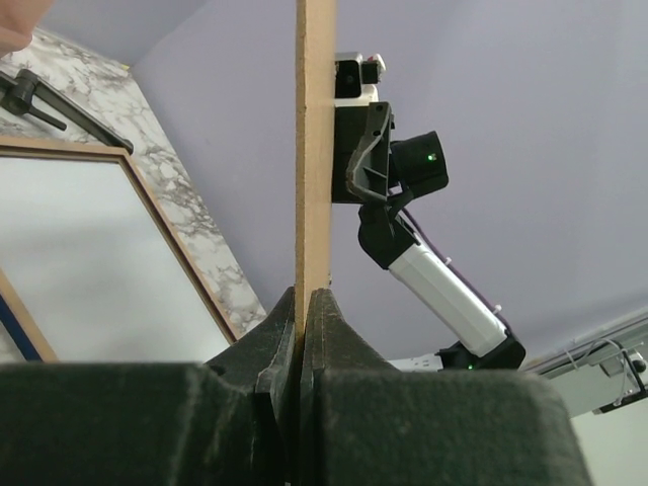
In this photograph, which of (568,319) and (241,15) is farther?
(241,15)

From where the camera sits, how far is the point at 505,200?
2.538 feet

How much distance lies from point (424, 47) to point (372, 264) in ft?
1.482

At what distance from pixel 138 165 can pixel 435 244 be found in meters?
0.610

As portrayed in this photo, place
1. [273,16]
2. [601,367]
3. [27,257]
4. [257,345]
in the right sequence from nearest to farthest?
[257,345] < [27,257] < [601,367] < [273,16]

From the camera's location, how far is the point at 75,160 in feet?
2.006

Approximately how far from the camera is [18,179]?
50.6cm

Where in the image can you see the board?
(315,152)

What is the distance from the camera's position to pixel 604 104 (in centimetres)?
71.2

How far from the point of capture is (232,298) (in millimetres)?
813

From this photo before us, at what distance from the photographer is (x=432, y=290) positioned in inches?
19.85

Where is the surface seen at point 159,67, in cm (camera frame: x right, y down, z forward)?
(-39.3, -42.4, 92.4)

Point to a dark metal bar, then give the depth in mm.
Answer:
[75,112], 643 mm

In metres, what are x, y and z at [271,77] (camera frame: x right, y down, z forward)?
(-0.120, -0.374, 0.866)

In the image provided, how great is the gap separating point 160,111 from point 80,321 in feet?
2.027

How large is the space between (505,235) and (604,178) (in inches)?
7.84

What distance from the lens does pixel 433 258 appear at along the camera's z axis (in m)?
0.497

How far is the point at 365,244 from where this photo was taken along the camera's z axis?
1.596ft

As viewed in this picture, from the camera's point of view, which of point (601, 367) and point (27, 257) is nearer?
point (27, 257)
